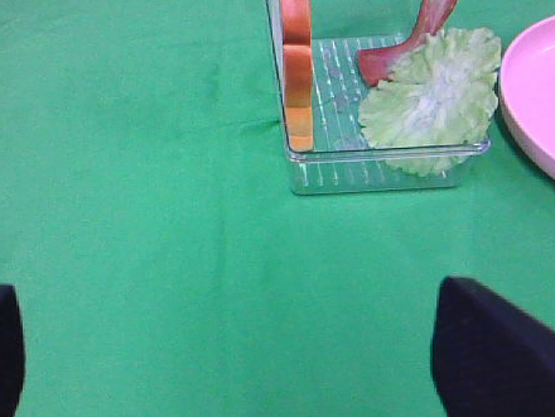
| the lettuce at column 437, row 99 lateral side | Right |
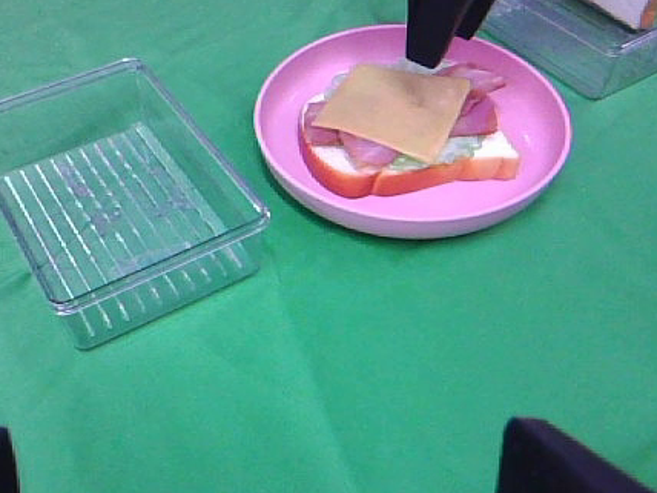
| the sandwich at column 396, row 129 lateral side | Right |
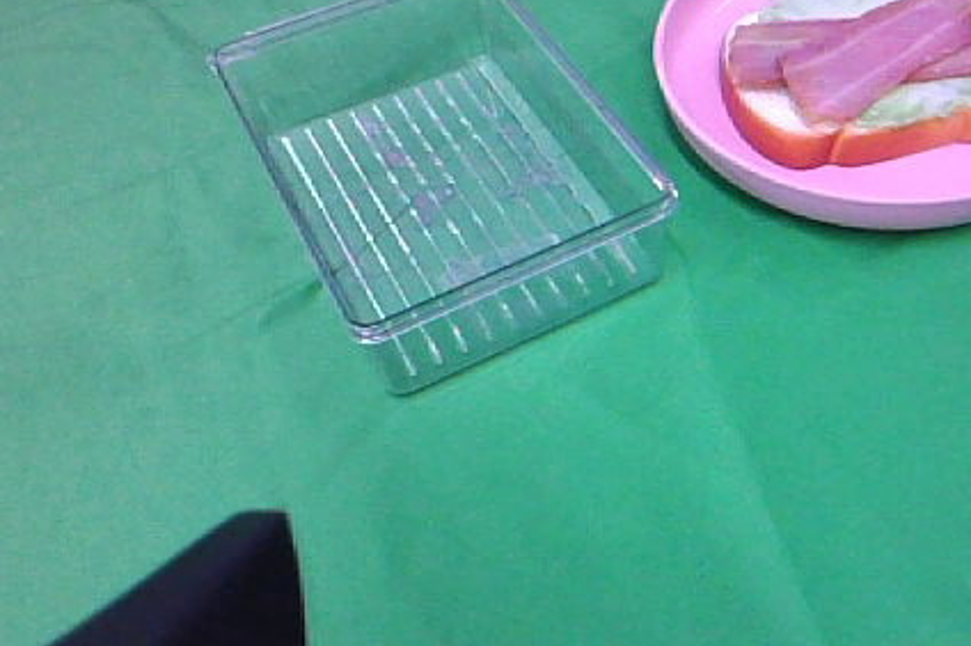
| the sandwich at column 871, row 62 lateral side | Right |
